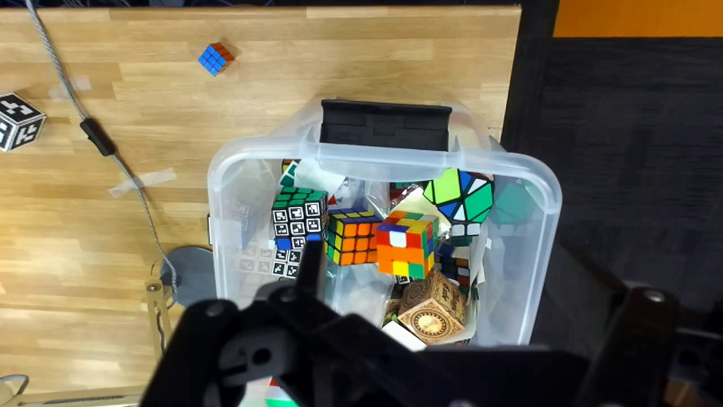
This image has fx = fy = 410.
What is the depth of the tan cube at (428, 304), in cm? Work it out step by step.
Real size: about 8.3 cm
Edge pixels: (408, 286), (459, 331)
Size in the image = sqrt((459 - 408)^2 + (331 - 286)^2) = 68 px
Distance from the camera = focal length * real size / size in the image = 410 * 8.3 / 68 = 50.0 cm
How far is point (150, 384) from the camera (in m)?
0.083
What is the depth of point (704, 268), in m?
1.499
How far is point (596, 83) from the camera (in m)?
1.274
